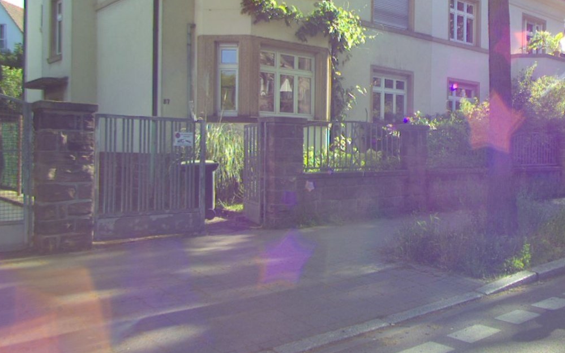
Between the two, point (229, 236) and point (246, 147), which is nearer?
point (229, 236)

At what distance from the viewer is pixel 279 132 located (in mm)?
9316

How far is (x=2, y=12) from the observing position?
184 feet

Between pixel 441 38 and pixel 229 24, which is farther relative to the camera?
pixel 441 38

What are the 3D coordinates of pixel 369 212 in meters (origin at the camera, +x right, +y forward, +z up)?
(1.68, 10.63, -0.66)

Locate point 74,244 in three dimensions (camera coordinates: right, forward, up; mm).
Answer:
(-2579, 7486, -814)

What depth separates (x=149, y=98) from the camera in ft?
45.8

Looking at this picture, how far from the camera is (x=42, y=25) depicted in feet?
61.4

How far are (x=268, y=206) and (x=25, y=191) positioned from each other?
3643mm

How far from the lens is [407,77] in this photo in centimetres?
1876

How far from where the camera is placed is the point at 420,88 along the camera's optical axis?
62.1 feet

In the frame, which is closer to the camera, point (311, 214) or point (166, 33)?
point (311, 214)

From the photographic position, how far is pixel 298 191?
31.4 feet

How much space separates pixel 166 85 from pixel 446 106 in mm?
10712

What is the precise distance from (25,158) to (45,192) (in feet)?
1.55

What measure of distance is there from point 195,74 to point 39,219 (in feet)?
23.5

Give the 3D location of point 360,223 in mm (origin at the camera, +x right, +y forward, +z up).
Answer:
(1362, 9606, -785)

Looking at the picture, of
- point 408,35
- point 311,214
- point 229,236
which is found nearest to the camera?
point 229,236

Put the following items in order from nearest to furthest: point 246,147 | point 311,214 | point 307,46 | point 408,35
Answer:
point 311,214 → point 246,147 → point 307,46 → point 408,35

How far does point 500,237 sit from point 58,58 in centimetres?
1443

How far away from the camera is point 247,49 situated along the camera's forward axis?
43.9 feet

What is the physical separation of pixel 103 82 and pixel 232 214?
7.50m

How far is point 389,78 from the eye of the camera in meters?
20.7
